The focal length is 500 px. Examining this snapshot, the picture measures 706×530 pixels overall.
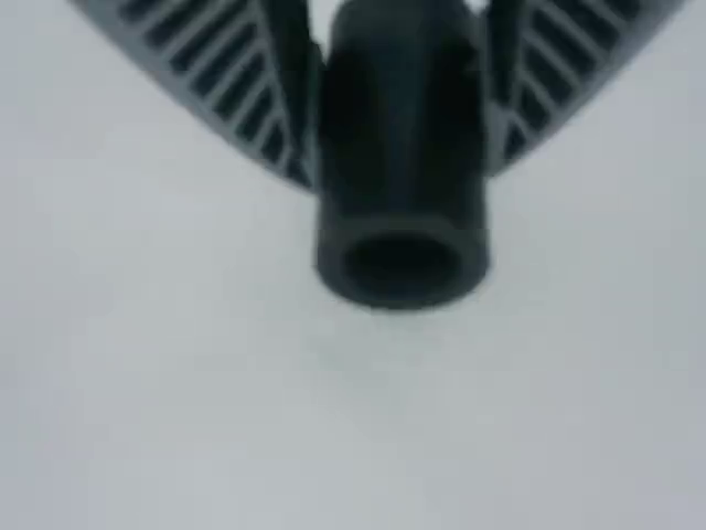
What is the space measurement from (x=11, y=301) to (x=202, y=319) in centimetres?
6.6

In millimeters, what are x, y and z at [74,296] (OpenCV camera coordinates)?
(-101, 11, 173)

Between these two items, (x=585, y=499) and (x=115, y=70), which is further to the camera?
(x=585, y=499)

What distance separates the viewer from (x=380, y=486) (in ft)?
0.668

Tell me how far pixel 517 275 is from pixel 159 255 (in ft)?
0.395

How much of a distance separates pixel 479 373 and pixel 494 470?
4.7 centimetres

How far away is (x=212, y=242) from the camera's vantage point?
0.542 feet

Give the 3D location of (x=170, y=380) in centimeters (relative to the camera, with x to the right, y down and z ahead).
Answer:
(-7.2, 4.3, 18.5)

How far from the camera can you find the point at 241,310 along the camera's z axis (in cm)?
17.4

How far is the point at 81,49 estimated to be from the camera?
14.4 cm

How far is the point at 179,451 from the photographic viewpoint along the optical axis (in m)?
0.197

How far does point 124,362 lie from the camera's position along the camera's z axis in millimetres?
183

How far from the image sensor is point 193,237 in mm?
165

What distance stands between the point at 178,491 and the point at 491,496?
0.129 m

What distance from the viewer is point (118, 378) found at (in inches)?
7.29

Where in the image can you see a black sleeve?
(402, 236)
